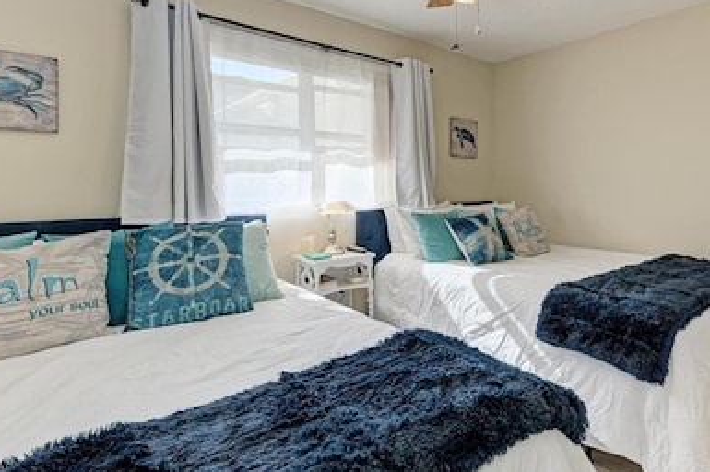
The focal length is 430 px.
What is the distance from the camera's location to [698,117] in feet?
8.72

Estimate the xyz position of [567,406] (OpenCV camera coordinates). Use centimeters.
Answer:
(59, 45, 117)

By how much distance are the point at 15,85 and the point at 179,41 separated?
2.44ft

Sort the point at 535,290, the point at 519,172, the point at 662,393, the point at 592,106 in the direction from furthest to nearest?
the point at 519,172 → the point at 592,106 → the point at 535,290 → the point at 662,393

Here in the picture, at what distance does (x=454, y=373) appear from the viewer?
1.27m

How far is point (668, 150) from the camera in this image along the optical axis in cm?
285

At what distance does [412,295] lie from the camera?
301 centimetres

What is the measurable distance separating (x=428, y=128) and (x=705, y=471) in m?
2.75

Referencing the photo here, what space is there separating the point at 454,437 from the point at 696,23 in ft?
10.9

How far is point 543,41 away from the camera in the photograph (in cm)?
339

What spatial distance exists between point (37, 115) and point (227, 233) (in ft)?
3.52

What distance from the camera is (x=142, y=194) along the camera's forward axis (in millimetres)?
2488

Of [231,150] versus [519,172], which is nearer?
[231,150]

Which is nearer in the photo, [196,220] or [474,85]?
[196,220]

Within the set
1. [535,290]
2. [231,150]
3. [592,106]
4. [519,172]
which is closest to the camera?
[535,290]

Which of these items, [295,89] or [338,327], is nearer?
[338,327]

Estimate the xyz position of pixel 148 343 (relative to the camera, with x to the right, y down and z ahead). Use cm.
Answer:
(-73, 37, 180)

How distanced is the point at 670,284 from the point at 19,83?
3296 millimetres

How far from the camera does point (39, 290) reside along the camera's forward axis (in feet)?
5.98

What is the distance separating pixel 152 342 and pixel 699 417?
2.10 meters

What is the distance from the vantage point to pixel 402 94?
340 cm

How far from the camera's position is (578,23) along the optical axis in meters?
2.96

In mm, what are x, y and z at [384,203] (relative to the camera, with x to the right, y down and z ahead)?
(278, -287, 3511)
